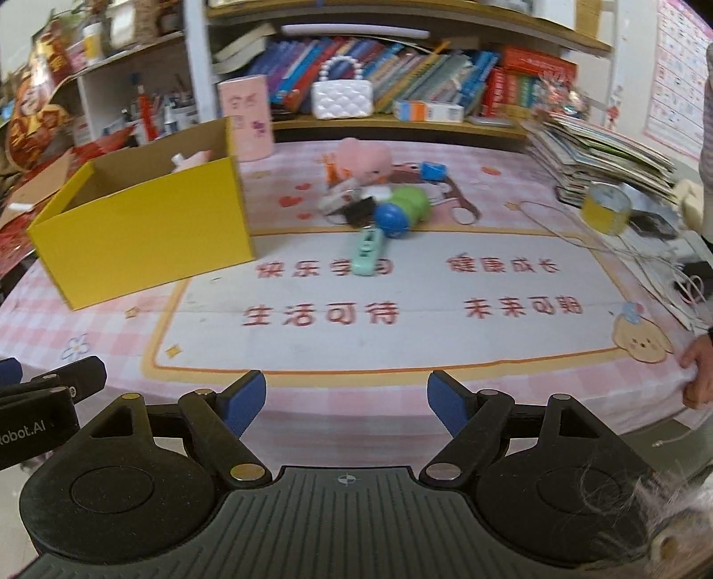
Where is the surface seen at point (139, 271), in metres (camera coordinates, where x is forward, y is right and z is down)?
(0.294, -0.210, -0.025)

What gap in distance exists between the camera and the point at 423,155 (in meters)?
0.562

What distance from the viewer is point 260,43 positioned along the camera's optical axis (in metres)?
0.529

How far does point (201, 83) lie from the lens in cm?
54.3

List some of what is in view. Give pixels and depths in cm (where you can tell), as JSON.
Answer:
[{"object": "mint green toy car", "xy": [368, 252], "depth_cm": 31.9}, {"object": "yellow tape roll", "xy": [606, 207]}, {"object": "black clip", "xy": [357, 209], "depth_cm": 36.4}, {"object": "white mat", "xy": [401, 312], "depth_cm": 28.2}, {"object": "blue ball", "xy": [391, 219], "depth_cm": 34.2}, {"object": "pink plush", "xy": [363, 161], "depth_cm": 37.5}]

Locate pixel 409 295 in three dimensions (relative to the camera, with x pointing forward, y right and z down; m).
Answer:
(0.296, 0.058, 0.000)

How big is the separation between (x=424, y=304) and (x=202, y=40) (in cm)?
66.0

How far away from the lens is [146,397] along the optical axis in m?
0.220

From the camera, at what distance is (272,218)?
1.319 ft

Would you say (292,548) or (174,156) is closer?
(292,548)

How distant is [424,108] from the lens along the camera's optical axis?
0.601 meters

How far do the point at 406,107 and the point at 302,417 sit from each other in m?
0.626

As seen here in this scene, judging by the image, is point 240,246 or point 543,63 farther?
point 543,63

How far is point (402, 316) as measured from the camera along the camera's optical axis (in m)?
0.278

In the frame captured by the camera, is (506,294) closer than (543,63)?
Yes

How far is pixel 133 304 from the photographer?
0.973 ft

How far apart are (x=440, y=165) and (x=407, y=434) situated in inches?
16.07

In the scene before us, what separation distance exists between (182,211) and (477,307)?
0.283 m
